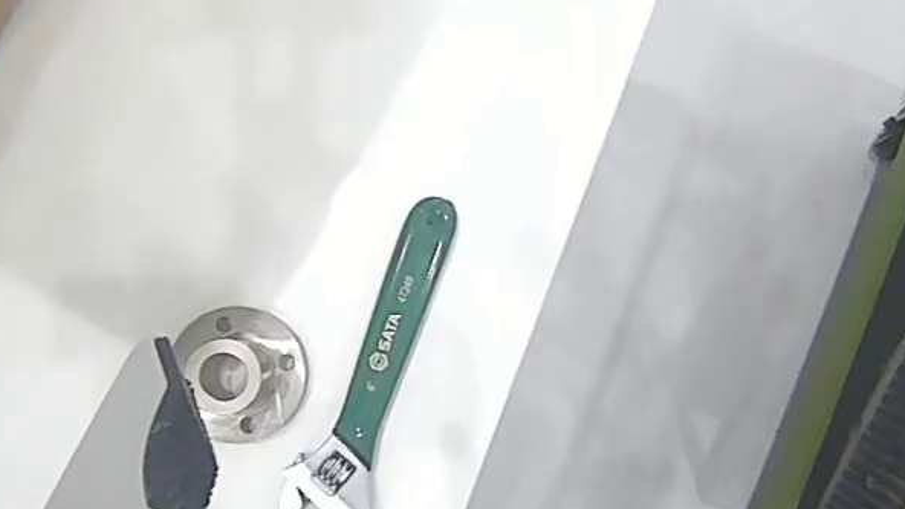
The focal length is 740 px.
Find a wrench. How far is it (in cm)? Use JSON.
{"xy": [332, 479], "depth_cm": 30.4}
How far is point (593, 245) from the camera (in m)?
0.935
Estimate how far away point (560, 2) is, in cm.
32.1
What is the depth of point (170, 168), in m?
0.307
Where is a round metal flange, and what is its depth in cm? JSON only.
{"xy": [243, 367], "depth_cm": 30.6}
